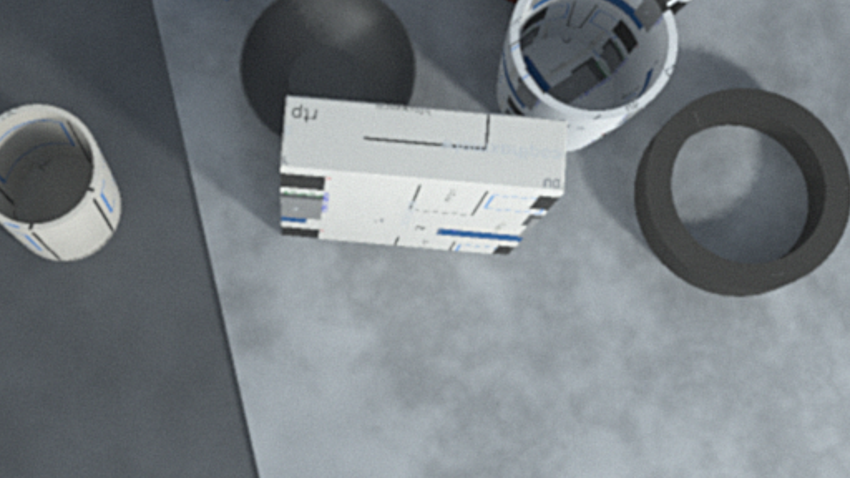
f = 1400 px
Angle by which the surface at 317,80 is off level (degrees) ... 0 deg
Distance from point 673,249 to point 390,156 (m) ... 0.191 meters
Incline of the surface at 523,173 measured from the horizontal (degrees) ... 0 deg
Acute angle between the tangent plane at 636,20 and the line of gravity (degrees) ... 4 deg
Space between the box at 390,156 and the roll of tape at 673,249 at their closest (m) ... 0.062 meters
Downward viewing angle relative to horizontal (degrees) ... 78 deg
